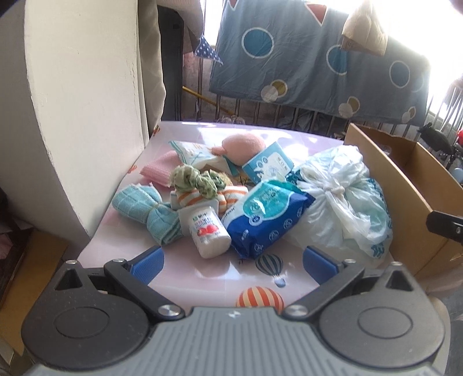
<question>To pick up the box @ [270, 162], how wide is it across?</question>
<answer>0.056 m</answer>
<question>Depth comparison between the light blue cloth @ [139, 202] and the knotted white plastic bag @ [347, 219]: which is farther?</question>
<answer>The light blue cloth</answer>
<question>Figure out whether the blue wipes pack @ [264, 214] or the orange-striped towel @ [232, 193] is nearer the camera.</question>
<answer>The blue wipes pack</answer>
